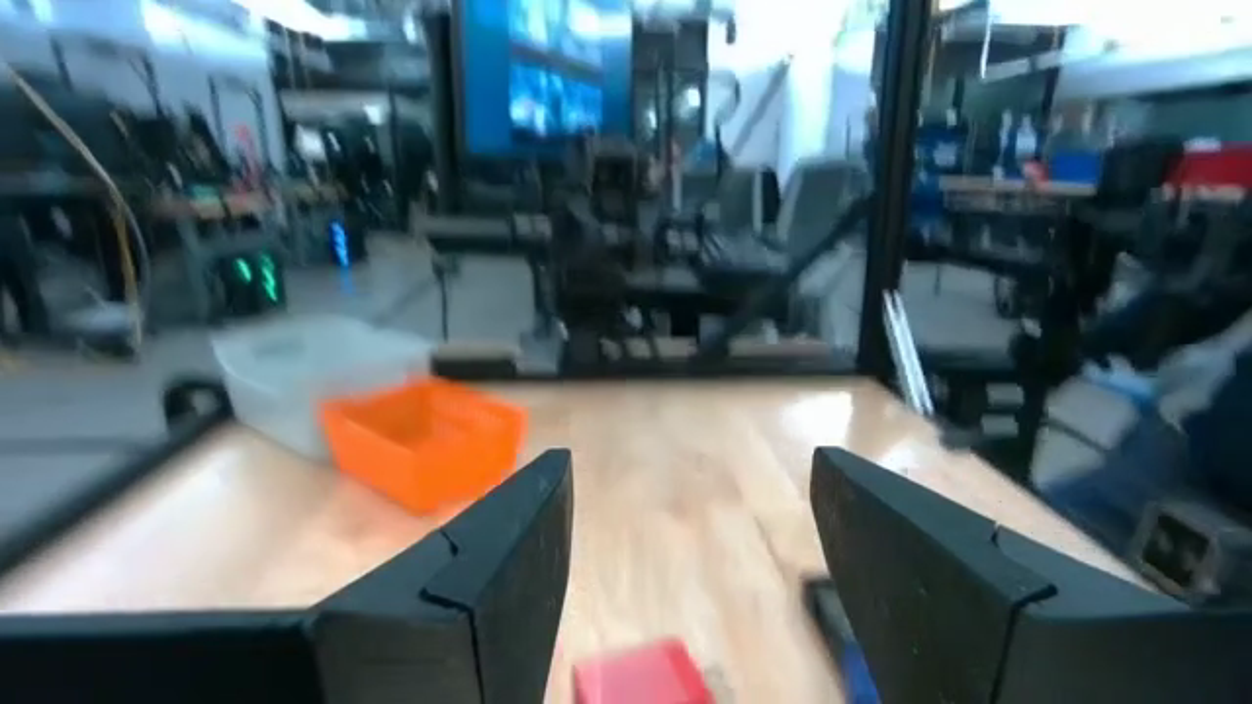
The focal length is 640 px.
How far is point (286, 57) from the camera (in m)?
4.777
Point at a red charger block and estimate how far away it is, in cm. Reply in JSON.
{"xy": [646, 675], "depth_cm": 28.8}
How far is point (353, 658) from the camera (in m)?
0.040
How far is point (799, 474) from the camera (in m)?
0.539
